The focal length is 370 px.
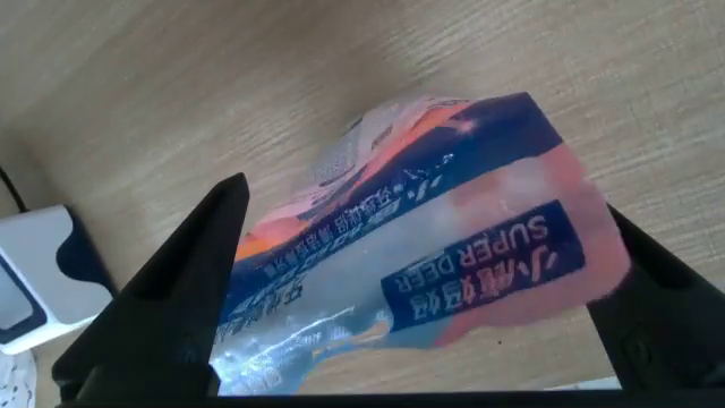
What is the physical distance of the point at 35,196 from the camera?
36.6cm

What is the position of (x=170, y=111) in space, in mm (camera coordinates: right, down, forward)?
(-155, -73, 299)

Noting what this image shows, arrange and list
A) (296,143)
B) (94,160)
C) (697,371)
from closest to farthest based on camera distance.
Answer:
(697,371) < (296,143) < (94,160)

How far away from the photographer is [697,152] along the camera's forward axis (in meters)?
0.205

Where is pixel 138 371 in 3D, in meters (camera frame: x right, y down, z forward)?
(-0.039, 0.029, 0.063)

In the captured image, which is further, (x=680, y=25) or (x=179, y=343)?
(x=680, y=25)

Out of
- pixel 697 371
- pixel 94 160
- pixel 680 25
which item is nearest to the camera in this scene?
pixel 697 371

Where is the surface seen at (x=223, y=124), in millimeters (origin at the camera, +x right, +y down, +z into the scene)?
(-107, -60, 285)

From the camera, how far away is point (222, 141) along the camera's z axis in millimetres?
288

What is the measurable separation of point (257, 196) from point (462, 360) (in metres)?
0.193

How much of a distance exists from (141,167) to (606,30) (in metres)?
0.352

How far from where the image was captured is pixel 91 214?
346mm

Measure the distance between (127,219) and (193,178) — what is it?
3.42 inches

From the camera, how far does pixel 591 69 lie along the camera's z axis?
21.1cm

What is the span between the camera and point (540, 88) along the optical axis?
0.220m

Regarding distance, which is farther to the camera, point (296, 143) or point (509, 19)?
point (296, 143)

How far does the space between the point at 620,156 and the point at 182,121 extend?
308mm

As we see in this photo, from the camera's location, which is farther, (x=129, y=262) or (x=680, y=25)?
(x=129, y=262)

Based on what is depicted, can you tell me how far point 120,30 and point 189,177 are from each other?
13.4 centimetres

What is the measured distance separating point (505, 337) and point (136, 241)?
317mm

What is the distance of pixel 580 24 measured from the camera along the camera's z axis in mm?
209

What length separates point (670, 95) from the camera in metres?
0.203

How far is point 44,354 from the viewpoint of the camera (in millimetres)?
405
